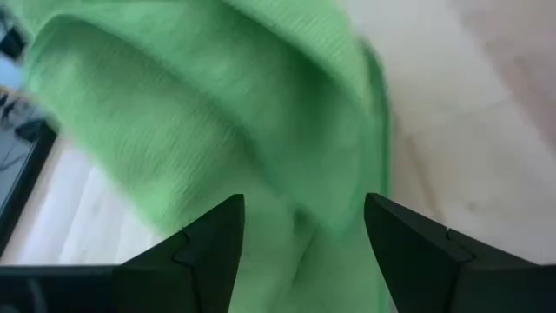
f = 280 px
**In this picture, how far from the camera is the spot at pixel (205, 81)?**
95 mm

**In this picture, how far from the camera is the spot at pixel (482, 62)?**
136 mm

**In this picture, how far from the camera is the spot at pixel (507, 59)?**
130 mm

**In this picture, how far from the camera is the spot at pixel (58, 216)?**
322 mm

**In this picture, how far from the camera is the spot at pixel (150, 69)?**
100 mm

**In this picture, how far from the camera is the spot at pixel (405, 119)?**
145 mm

